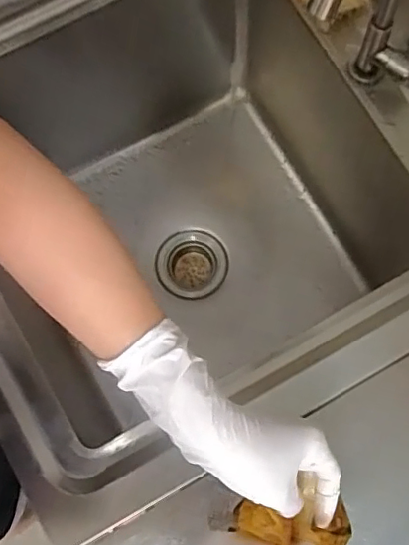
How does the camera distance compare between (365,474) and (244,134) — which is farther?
(244,134)

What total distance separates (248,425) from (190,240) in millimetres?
611

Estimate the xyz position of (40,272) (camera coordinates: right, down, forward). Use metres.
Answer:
(-0.102, 0.002, 0.358)

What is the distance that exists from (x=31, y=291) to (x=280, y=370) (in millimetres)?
277

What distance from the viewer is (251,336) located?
2.880ft

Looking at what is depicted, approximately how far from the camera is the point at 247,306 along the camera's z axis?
0.897m

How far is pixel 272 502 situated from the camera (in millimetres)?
349

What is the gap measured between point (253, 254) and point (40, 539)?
950mm

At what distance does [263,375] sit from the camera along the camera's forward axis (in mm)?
561

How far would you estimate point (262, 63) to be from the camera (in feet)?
2.960

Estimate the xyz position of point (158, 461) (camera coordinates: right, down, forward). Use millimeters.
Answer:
(-46, 186, 528)

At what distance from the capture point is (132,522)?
1.775 feet

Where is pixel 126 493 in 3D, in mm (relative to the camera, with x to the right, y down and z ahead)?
(-76, 216, 520)

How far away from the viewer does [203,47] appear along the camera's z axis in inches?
36.13

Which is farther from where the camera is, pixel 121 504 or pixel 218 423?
pixel 121 504

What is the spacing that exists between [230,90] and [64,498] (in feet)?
2.338

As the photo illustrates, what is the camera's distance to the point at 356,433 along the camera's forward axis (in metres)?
0.548

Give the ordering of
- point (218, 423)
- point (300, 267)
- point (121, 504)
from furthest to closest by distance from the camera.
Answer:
point (300, 267), point (121, 504), point (218, 423)

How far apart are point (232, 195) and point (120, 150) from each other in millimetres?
194

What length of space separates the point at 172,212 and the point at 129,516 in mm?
538

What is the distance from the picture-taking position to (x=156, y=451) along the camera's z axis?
537 mm

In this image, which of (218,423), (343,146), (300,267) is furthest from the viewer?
(300,267)

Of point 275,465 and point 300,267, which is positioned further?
point 300,267
